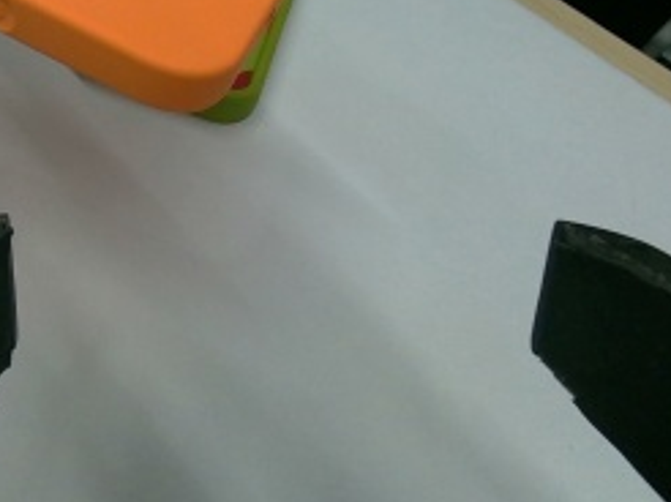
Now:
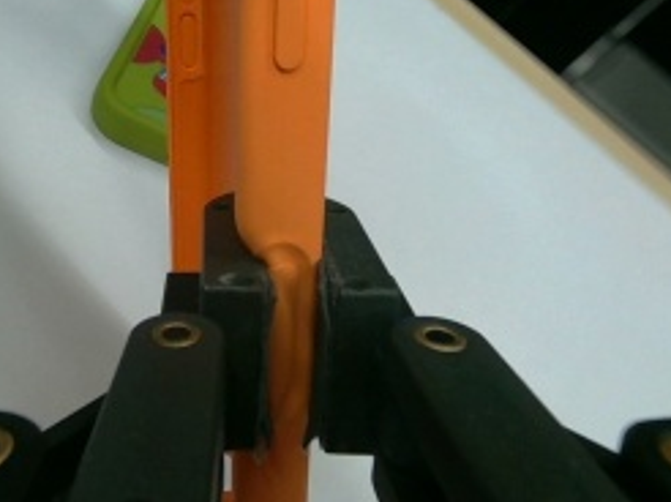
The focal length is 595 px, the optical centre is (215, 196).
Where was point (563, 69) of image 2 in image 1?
[647, 40]
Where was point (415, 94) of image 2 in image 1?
[409, 32]
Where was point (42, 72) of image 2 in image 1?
hidden
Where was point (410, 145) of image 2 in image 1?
[397, 77]
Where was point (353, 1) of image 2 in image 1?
out of view
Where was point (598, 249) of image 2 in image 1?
[609, 168]
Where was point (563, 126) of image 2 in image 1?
[579, 57]
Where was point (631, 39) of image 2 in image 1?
out of view
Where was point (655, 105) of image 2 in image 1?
out of view
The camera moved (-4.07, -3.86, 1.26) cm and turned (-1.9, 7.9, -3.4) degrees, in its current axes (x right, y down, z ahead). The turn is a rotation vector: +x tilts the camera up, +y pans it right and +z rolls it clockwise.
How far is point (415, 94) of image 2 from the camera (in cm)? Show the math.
Match in image 1: (409, 32)
Lens distortion: small
Corrected for the turn = (409, 32) rotated by (1.9, -7.9, 3.4) degrees = (333, 26)
Disparity in x = 333 − 415 = -82 px
Pixels from centre = 333 − 215 = 118 px
Depth = (focal length × move right − pixels from centre × move ahead) ÷ disparity = (595 × (-4.07) − 118 × 1.26) ÷ (-82) = (-2421.65 − 148.68) ÷ (-82) = -2570.33 ÷ (-82) = 31.3 cm
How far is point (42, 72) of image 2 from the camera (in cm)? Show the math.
Match in image 1: hidden, so can't triangulate
Estimated depth ≈ 21.9 cm
